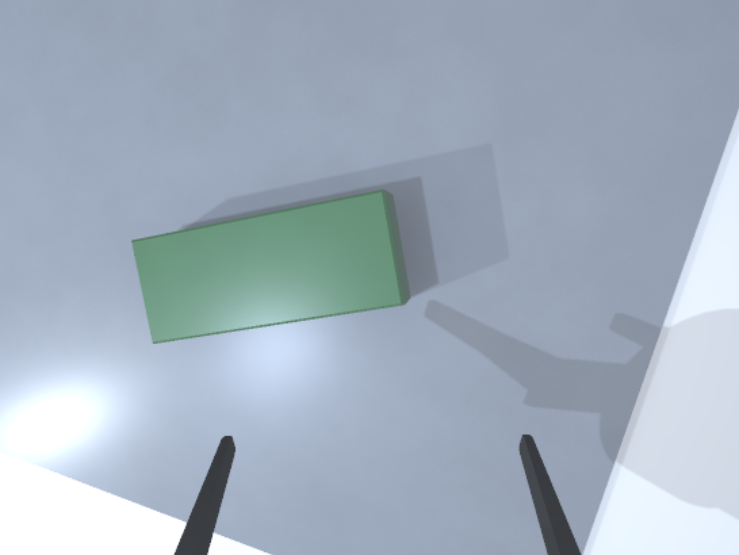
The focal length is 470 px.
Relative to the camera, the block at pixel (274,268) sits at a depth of 21.9 cm.
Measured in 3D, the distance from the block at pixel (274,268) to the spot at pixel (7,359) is 19.3 cm.
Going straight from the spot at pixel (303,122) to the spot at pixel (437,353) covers 13.5 cm.
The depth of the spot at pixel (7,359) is 28.8 cm.
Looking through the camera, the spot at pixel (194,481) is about 27.0 cm away.
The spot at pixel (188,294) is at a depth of 22.9 cm.
